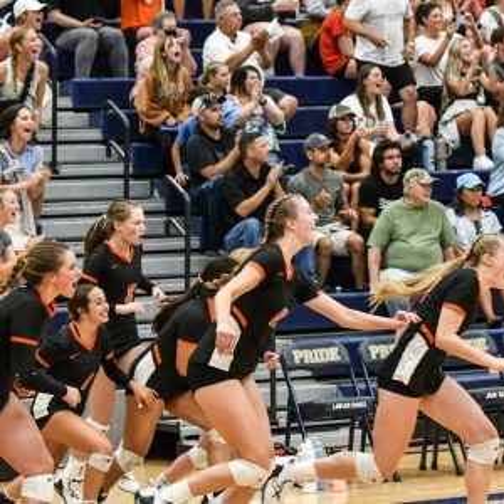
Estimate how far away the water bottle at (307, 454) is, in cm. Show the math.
Endpoints: (305, 438), (311, 493)
True span ~ 36.7 cm
Span in the image = sqrt((311 - 305)**2 + (493 - 438)**2) = 55 px
Focal length ~ 1770 px
Distance = focal length * true span / span in the image = 1770 * 36.7 / 55 = 1181.1 cm
